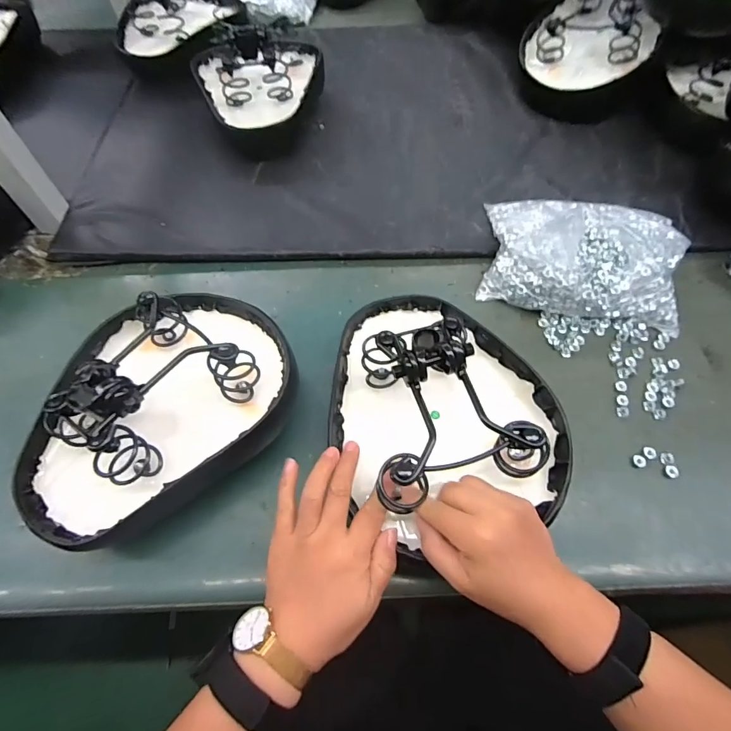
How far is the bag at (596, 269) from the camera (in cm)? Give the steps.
Endpoints: (484, 207), (689, 246)
True span ~ 27.5 cm
Span in the image = sqrt((689 - 484)**2 + (246 - 207)**2) = 209 px
Focal length ~ 420 px
Distance from the camera = focal length * true span / span in the image = 420 * 27.5 / 209 = 55.3 cm
